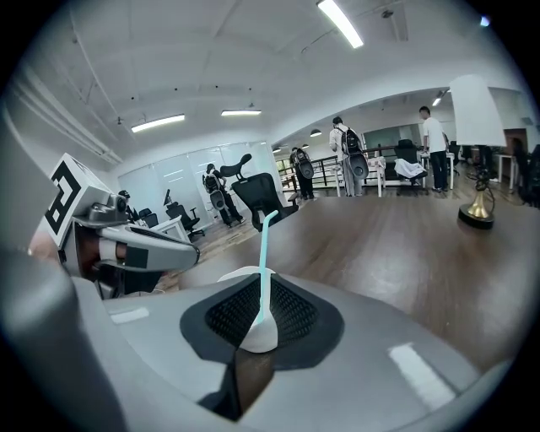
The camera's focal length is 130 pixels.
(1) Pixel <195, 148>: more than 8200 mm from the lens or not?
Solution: Nope.
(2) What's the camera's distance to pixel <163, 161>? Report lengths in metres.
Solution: 2.861
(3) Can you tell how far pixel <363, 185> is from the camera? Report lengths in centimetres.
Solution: 277.5
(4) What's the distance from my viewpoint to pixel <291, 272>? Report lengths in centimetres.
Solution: 25.3
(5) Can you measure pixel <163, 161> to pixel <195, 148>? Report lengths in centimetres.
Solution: 100.6
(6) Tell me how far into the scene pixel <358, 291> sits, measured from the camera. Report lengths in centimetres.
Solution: 15.9
